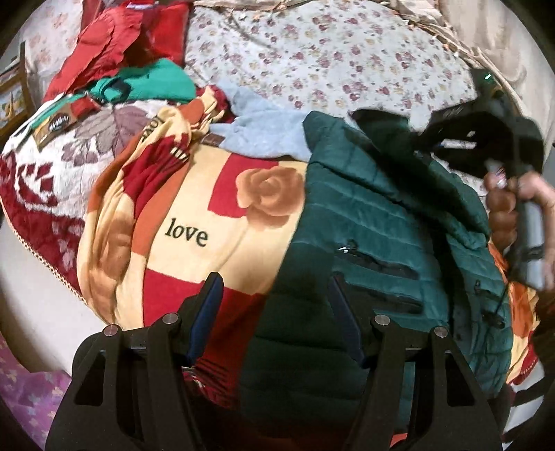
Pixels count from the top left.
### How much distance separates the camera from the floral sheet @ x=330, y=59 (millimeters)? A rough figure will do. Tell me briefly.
438 mm from the camera.

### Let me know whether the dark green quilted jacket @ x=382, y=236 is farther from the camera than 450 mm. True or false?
false

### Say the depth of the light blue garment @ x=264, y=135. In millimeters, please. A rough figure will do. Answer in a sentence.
It's roughly 408 mm from the lens.

